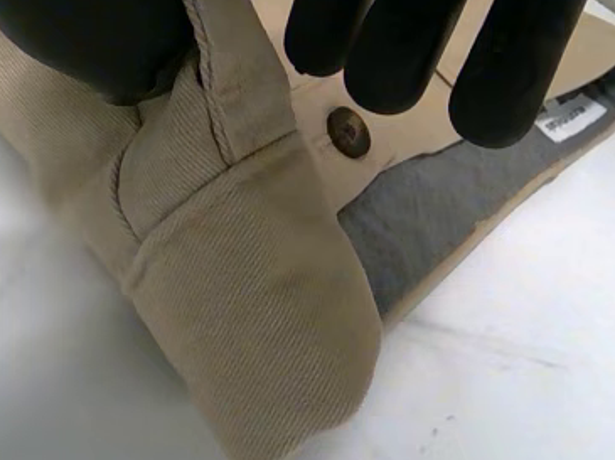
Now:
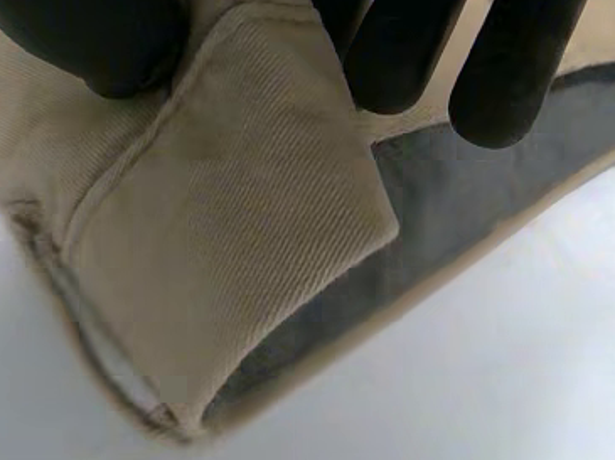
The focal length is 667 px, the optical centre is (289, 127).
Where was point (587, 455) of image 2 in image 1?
out of view
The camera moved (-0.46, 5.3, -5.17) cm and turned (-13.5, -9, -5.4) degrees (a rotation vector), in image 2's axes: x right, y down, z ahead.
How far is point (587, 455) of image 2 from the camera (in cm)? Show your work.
Match in image 1: out of view, so can't triangulate
Depth by eye ≈ 16.5 cm
